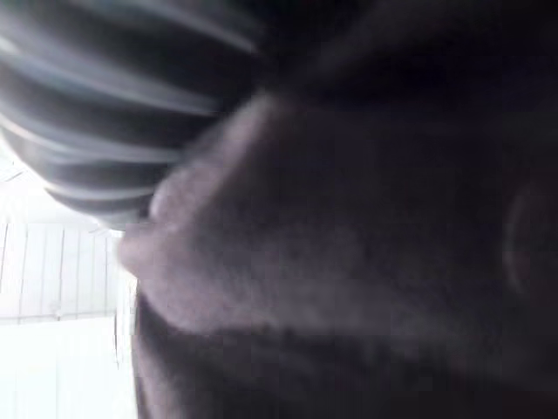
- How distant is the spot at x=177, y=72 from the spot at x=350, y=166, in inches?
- Around 1.8in, point to point.
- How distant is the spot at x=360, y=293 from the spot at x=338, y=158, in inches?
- Around 1.2in, point to point.
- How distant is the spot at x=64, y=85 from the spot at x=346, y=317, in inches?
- Around 3.3in, point to point.
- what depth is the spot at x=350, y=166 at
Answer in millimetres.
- Estimated at 64mm.
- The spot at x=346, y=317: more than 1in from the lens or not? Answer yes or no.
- Yes.
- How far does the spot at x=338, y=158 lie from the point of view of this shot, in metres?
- The depth is 0.065m.
